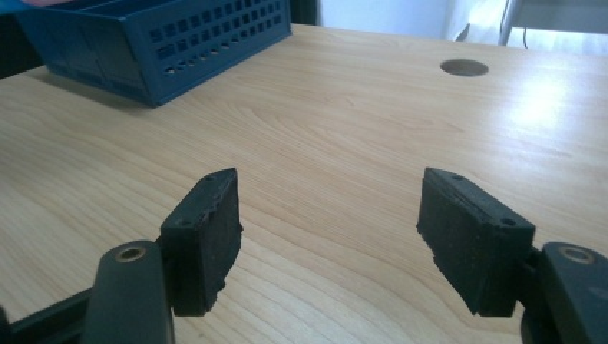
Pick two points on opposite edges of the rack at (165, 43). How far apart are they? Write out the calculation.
Real size ≈ 29.1 cm
Opposite edges: (39, 53), (255, 53)
Size in the image = 255 − 39 = 216 px
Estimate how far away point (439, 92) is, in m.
0.309
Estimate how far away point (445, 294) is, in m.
0.152
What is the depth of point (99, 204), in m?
0.222
